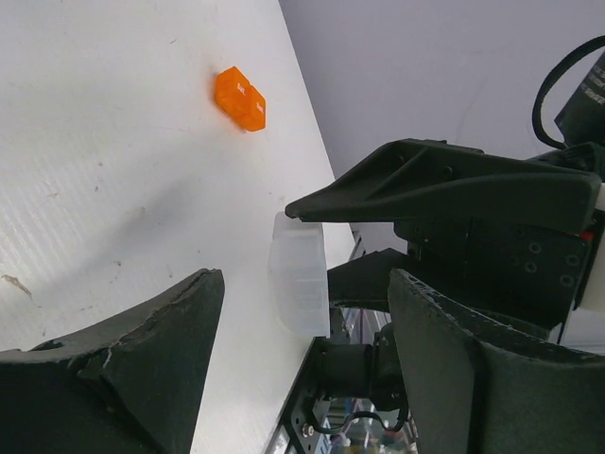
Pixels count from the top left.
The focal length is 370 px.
> To pick up the orange two-cell box, how wide is it across?
A) 12.9cm
B) 6.9cm
C) 3.7cm
C) 3.7cm
> Whats the length of the orange two-cell box
A) 13.7cm
B) 6.4cm
B) 6.4cm
> Compute the depth of the orange two-cell box in camera coordinates.
A) 22.9cm
B) 35.0cm
C) 53.7cm
B) 35.0cm
